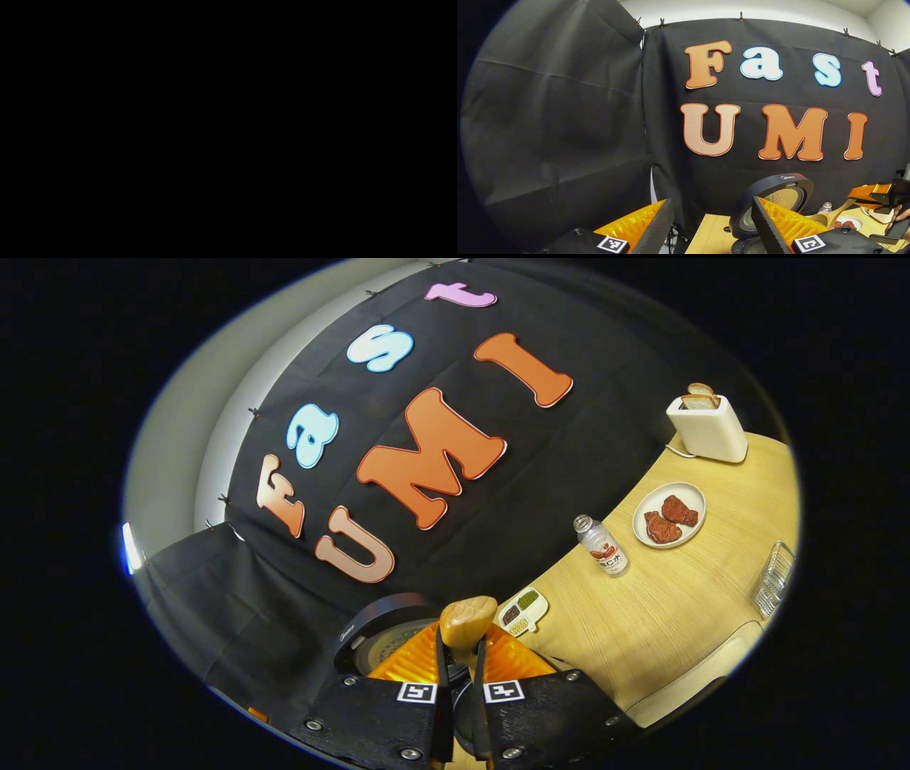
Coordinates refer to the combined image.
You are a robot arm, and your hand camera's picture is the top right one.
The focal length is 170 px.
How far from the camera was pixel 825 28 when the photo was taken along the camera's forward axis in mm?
618

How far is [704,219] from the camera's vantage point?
76.8cm

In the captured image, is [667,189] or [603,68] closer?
[603,68]

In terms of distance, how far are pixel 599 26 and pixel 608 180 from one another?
31.91 inches

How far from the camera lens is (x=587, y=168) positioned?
1.854ft

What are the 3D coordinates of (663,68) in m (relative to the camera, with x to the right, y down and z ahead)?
(-0.140, -0.423, 1.020)

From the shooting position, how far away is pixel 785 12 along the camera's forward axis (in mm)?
741

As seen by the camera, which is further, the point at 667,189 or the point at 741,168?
the point at 667,189

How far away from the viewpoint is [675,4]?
95.9 cm

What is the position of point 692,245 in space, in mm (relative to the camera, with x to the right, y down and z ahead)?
(14, 550, 535)

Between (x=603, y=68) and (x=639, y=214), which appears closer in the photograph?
(x=639, y=214)

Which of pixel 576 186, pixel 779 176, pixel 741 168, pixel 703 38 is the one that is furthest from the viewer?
pixel 703 38

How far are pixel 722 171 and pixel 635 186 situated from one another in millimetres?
489

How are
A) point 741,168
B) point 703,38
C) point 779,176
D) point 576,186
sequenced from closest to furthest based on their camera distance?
1. point 779,176
2. point 576,186
3. point 741,168
4. point 703,38

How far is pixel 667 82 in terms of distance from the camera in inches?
40.06

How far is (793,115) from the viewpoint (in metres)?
0.720

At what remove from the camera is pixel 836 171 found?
23.91 inches

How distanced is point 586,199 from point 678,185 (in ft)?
2.104

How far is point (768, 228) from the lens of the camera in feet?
0.289

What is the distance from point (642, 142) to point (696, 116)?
0.367m

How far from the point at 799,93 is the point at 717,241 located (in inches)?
35.67

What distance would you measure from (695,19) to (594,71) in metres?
0.772

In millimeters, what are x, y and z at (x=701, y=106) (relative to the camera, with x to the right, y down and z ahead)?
(94, -130, 906)
